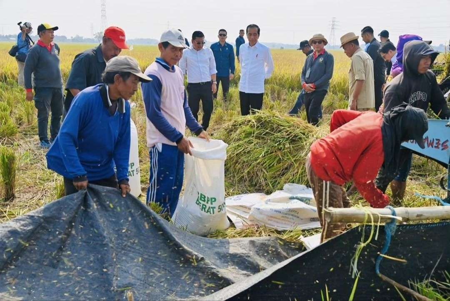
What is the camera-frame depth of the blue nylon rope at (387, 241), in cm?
160.9
